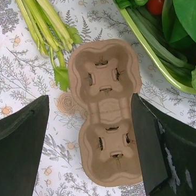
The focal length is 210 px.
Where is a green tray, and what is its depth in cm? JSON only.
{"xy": [150, 54], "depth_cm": 30.1}
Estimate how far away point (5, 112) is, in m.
0.388
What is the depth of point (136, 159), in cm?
32.9
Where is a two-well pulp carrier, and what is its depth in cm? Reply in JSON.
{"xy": [105, 108], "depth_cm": 31.0}
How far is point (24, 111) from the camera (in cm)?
11.1
